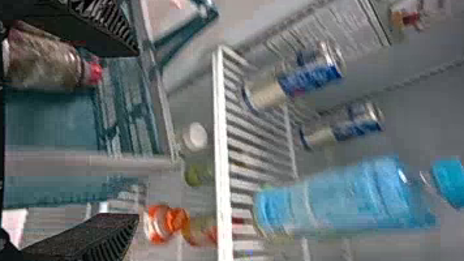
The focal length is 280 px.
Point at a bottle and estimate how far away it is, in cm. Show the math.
Position in the image: (364, 196)
Endpoints: (359, 163), (366, 230)
Size in the image = √((366 − 359)² + (230 − 163)²) = 67 px
Actual size ≈ 6.4 cm
Depth = focal length × actual size / size in the image = 280 × 6.4 / 67 = 26.7 cm
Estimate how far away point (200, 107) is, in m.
0.554
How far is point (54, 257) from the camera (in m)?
0.109
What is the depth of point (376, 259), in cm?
49.8
